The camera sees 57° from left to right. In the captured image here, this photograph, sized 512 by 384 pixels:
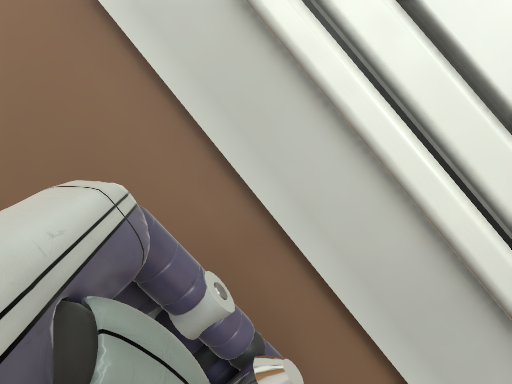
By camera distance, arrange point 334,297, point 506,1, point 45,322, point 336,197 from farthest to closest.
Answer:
1. point 334,297
2. point 336,197
3. point 506,1
4. point 45,322

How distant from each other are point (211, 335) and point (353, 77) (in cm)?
10.3

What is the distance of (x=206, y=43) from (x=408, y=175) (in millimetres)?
103

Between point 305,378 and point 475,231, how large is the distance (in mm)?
117

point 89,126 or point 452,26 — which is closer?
point 452,26

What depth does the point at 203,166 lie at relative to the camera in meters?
0.23

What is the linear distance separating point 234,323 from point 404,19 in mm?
123

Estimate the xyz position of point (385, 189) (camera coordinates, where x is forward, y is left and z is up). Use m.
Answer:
(0.185, -0.051, 0.001)

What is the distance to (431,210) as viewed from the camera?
0.558 feet

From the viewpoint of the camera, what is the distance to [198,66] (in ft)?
0.70

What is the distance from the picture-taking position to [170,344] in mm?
87

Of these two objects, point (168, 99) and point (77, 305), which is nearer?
point (77, 305)

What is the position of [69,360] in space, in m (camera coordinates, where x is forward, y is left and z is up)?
(0.074, 0.029, -0.027)

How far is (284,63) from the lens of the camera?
7.41 inches

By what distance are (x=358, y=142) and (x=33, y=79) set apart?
17.8cm

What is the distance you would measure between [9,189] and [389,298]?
0.21m

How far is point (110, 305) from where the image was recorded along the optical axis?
84 mm

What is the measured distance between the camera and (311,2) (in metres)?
0.19

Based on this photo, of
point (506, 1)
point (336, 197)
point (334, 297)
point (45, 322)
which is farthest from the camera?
point (334, 297)

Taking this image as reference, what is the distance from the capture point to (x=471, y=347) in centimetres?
19.1

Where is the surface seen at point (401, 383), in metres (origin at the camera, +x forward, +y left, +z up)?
(0.224, -0.070, -0.092)

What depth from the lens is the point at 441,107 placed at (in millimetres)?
170

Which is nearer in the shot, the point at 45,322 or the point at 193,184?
the point at 45,322
